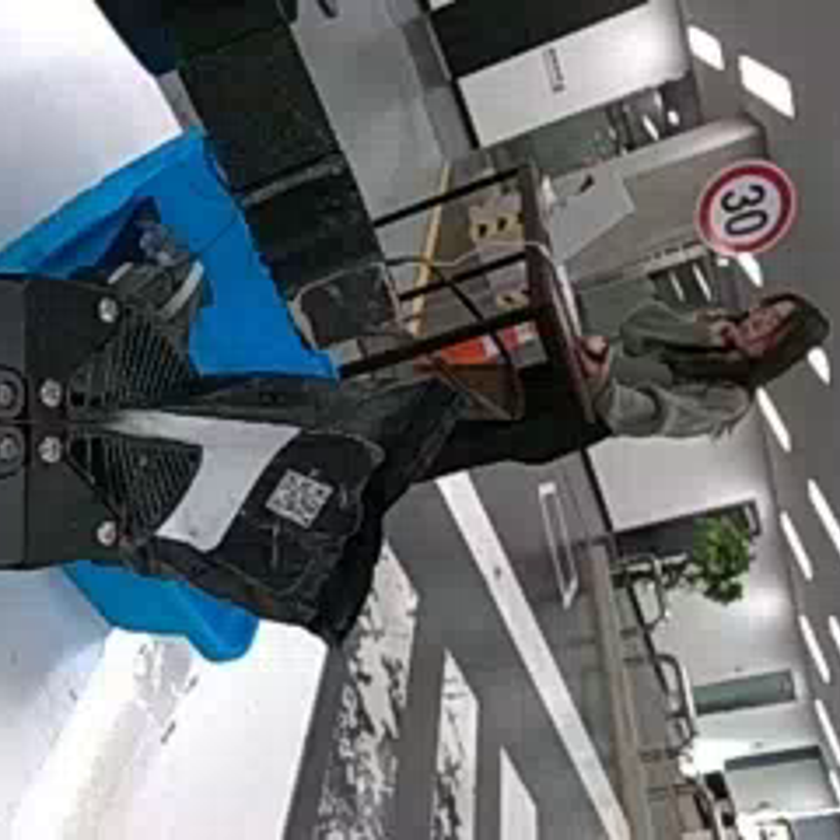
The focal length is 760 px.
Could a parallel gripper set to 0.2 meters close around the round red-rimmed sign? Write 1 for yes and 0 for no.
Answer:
0
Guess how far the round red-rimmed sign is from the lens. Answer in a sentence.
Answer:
That's 3.45 meters.
